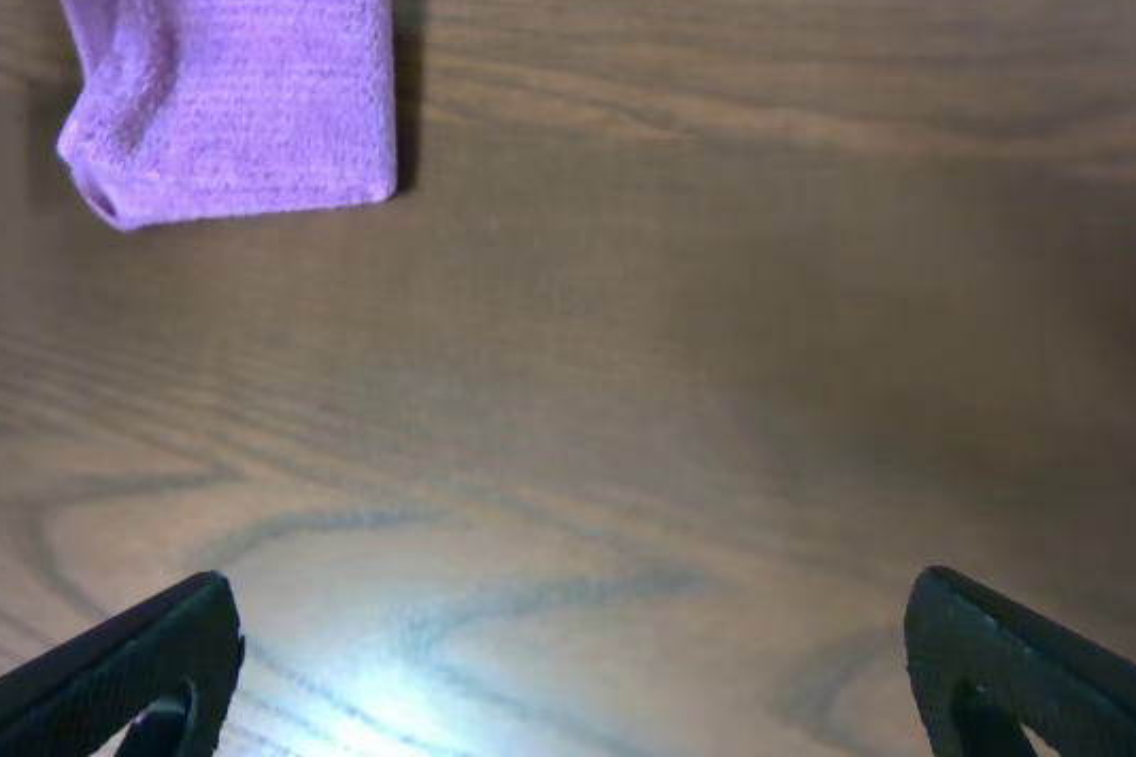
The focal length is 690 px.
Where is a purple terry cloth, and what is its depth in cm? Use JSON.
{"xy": [230, 122], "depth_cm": 30.0}
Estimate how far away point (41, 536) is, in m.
0.304
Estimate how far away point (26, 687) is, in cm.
6.6
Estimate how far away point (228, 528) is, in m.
0.289
